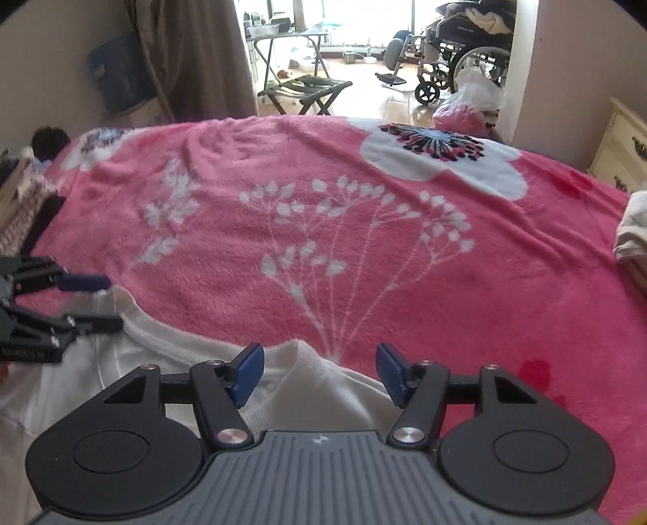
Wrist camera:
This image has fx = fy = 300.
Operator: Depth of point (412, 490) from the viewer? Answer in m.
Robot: 0.041 m
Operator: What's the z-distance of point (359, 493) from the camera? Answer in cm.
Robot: 4.2 cm
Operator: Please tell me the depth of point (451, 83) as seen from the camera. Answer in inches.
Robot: 51.6 in
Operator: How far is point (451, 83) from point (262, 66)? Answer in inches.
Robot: 46.0 in
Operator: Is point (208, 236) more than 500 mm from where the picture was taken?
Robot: no
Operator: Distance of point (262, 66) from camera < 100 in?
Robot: yes
